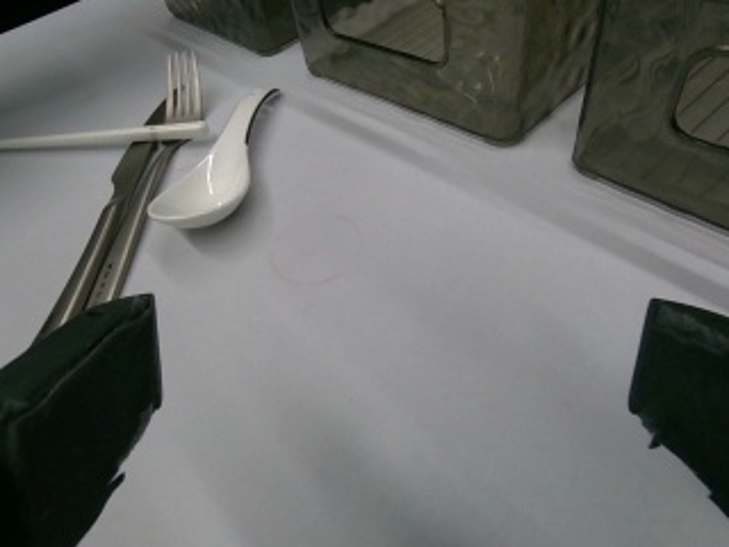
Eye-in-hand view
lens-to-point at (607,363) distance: 15.4cm
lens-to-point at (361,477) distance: 14.3cm
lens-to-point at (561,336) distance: 16.2cm
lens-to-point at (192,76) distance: 32.2cm
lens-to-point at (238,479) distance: 14.8cm
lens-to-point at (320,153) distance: 24.9cm
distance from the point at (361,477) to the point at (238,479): 3.8cm
